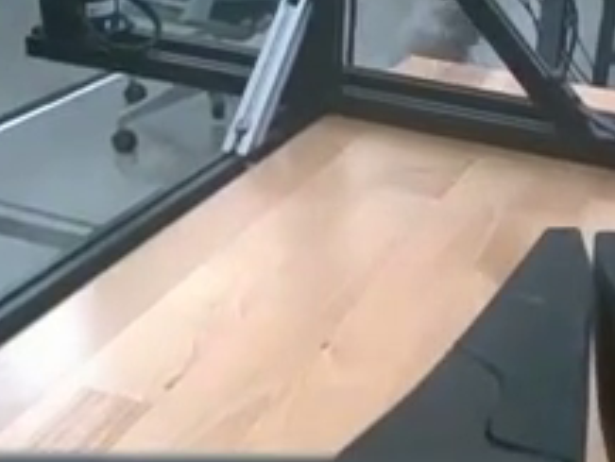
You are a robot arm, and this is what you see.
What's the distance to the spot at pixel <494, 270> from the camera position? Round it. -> Around 0.54 m.
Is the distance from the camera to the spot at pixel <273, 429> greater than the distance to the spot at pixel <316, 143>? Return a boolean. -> False
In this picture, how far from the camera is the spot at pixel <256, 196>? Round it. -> Around 0.64 m.
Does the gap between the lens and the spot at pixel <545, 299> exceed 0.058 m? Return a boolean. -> True
